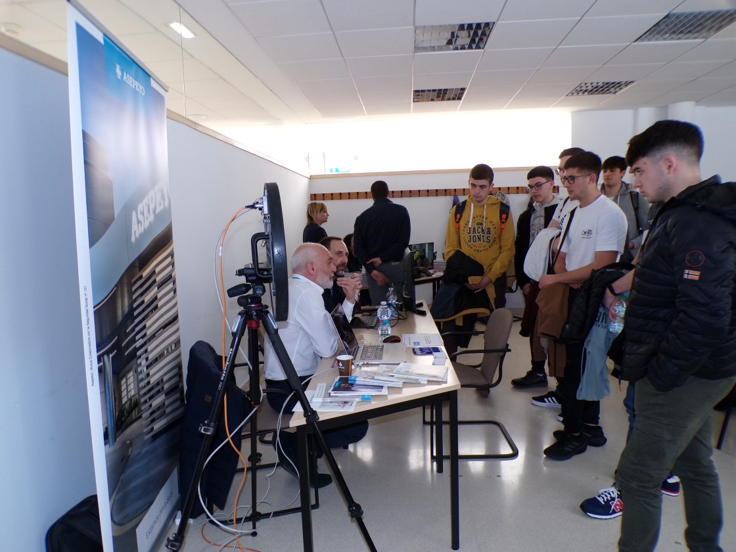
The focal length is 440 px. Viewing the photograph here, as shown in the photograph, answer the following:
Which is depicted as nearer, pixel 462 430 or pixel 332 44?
pixel 462 430

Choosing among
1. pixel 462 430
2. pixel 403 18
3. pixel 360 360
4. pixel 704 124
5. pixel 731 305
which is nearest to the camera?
pixel 731 305

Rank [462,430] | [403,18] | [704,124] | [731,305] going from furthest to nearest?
[704,124]
[403,18]
[462,430]
[731,305]

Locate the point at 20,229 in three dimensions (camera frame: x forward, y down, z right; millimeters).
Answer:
(1324, -139, -1041)

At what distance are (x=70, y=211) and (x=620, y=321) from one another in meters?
2.40

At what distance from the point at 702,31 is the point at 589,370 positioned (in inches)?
151

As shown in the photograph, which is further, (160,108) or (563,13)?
(563,13)

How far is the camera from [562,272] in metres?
2.66

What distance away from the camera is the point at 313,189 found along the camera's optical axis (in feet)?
23.8

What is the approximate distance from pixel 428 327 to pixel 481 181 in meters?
1.52

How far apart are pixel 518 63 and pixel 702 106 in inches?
162

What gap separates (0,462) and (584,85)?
20.7 feet

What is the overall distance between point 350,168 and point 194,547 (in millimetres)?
6338

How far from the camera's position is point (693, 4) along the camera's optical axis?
350cm

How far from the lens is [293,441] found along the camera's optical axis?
2.24 meters

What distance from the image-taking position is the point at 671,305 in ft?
4.78

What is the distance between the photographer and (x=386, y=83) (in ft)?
16.8

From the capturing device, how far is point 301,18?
351 centimetres

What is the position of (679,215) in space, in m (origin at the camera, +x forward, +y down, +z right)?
(1.41, -0.19, 0.99)

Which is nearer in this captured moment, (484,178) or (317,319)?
(317,319)

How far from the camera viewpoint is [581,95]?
5.91 meters

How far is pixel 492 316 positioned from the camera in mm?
2809

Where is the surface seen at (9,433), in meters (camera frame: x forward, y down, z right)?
(1.28, 0.45, -1.03)
